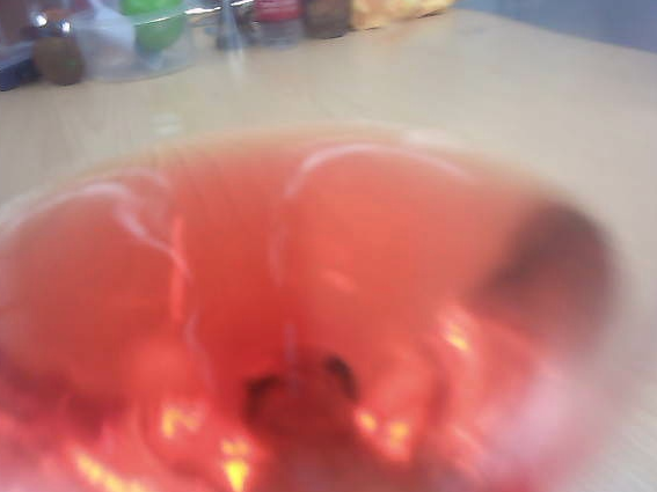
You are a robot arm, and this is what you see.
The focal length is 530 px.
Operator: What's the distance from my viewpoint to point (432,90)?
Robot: It's roughly 53.2 centimetres from the lens.
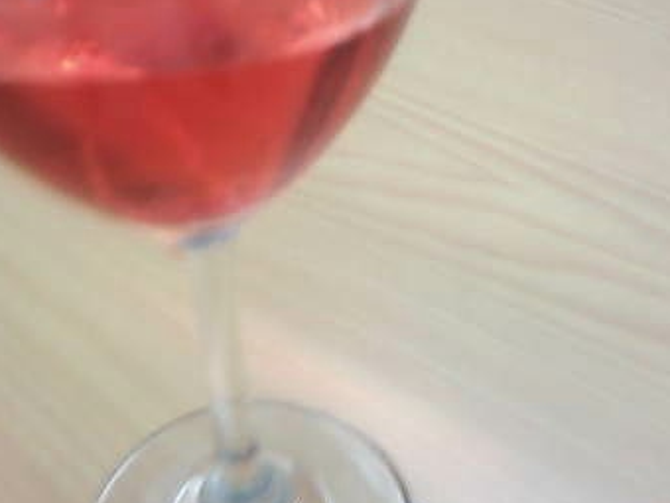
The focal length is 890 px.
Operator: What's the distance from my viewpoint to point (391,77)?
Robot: It's roughly 36.3 centimetres from the lens.
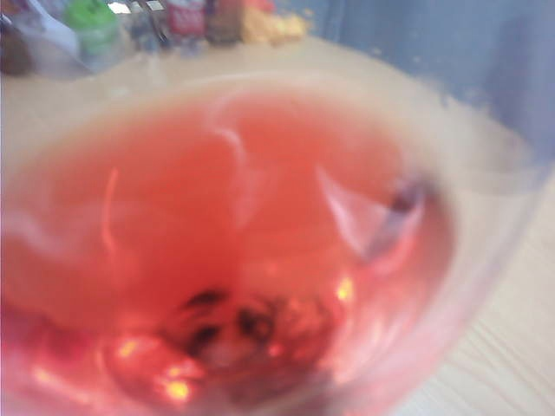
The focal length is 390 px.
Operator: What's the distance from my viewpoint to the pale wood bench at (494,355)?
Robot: It's roughly 28.4 centimetres from the lens.
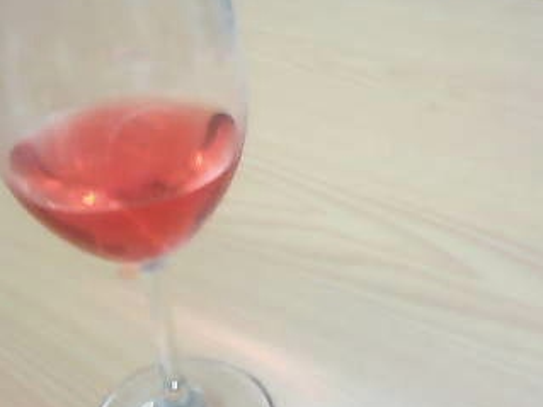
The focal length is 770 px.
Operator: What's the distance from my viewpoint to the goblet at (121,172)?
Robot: It's roughly 20.0 centimetres from the lens.
